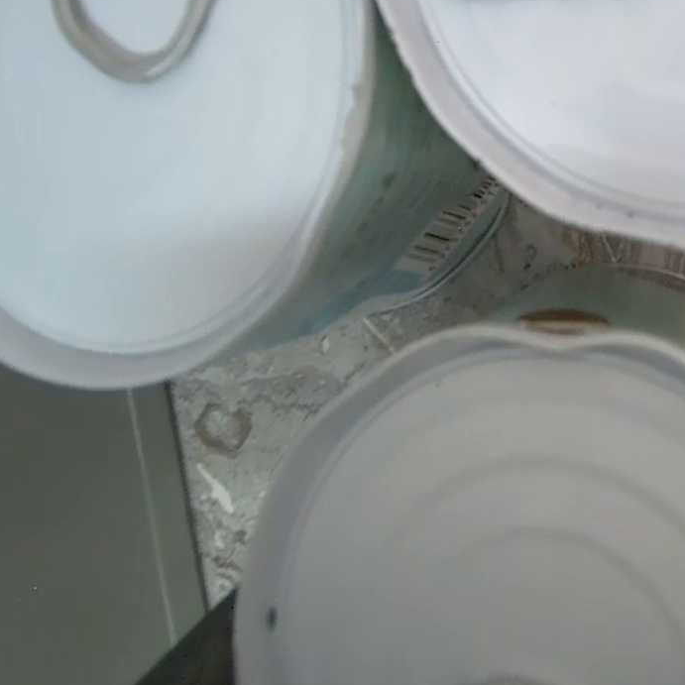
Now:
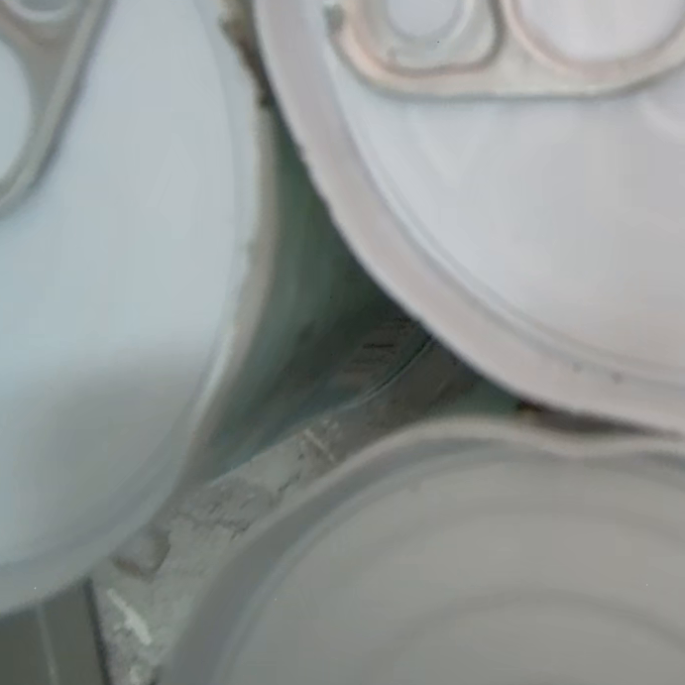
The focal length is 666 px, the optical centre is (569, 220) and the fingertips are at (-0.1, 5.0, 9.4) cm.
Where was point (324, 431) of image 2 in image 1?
[386, 325]
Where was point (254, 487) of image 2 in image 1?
[324, 375]
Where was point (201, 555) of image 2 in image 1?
[278, 434]
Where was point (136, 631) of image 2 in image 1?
[220, 501]
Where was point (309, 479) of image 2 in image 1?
[370, 367]
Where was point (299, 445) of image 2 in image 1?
[364, 338]
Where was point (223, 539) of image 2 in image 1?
[297, 420]
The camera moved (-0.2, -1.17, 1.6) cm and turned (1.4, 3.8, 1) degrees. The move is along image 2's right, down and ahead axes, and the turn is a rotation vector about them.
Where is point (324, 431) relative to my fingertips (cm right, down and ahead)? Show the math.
Match in image 1: (386, 325)
Lens distortion: small
Without the rotation = (386, 325) rotated by (-1.4, -3.8, -1) degrees = (339, 348)
Disparity in y = 348 − 431 = -83 px
Pixels from centre = 348 − 220 = 128 px
Depth = (focal length × move down − pixels from centre × move ahead) / disparity = (666 × (-1.17) − 128 × 1.6) / (-83) = (-779.22 − 204.8) / (-83) = -984.02 / (-83) = 11.9 cm
Right of the camera ≈ -4.4 cm
Down from the camera ≈ 3.5 cm
Offset = (right, down, depth) − fingertips = (-4.4, 3.5, 11.9) − (-0.1, 5.0, 9.4) = (-4.3, -1.5, 2.5) cm
If I closed now, would that point be between the fingertips? no
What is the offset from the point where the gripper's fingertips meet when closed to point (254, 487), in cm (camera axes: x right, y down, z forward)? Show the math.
Match in image 1: (324, 375)
Lens distortion: small
Without the rotation = (324, 375) rotated by (-1.4, -3.8, -1) degrees = (274, 402)
Disparity in y = 402 − 487 = -85 px
Pixels from centre = 402 − 220 = 182 px
Depth = (focal length × move down − pixels from centre × move ahead) / disparity = (666 × (-1.17) − 182 × 1.6) / (-85) = (-779.22 − 291.2) / (-85) = -1070.42 / (-85) = 12.6 cm
Right of the camera ≈ -5.9 cm
Down from the camera ≈ 4.7 cm
Offset = (right, down, depth) − fingertips = (-5.9, 4.7, 12.6) − (-0.1, 5.0, 9.4) = (-5.8, -0.3, 3.2) cm
If I closed now, would that point be between the fingertips? no
